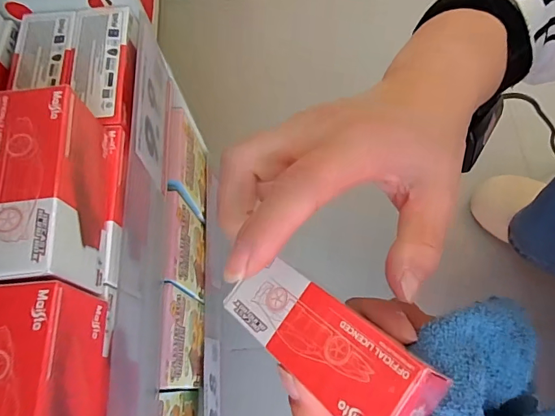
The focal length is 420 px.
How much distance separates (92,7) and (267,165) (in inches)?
7.26

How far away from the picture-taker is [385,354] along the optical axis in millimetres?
135

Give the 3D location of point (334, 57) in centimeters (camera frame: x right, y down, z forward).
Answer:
(13.4, -34.2, 96.1)

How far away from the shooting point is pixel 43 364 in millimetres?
150

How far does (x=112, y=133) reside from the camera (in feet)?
0.759

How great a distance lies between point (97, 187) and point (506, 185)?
529mm

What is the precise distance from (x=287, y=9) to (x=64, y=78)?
740mm

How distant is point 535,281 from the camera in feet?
1.773

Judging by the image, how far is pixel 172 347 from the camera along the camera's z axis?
296 millimetres

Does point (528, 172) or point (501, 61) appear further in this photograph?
point (528, 172)

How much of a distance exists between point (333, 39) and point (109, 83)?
2.585ft

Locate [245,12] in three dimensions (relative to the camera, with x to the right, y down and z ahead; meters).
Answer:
(-0.060, -0.386, 0.855)

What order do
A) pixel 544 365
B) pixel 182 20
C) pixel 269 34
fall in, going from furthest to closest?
pixel 269 34
pixel 182 20
pixel 544 365

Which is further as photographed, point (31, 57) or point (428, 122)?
point (31, 57)

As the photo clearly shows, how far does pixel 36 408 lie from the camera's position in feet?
0.471

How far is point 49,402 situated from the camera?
14.9 cm

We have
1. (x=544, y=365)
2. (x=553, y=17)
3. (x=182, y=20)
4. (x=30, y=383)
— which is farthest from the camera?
(x=182, y=20)

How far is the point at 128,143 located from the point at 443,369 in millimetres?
195

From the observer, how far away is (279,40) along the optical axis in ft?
3.008

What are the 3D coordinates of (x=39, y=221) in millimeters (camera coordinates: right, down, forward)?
(-91, 6, 169)

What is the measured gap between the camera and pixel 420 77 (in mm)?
209

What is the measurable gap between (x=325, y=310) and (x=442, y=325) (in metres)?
0.058

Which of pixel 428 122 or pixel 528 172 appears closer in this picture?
pixel 428 122
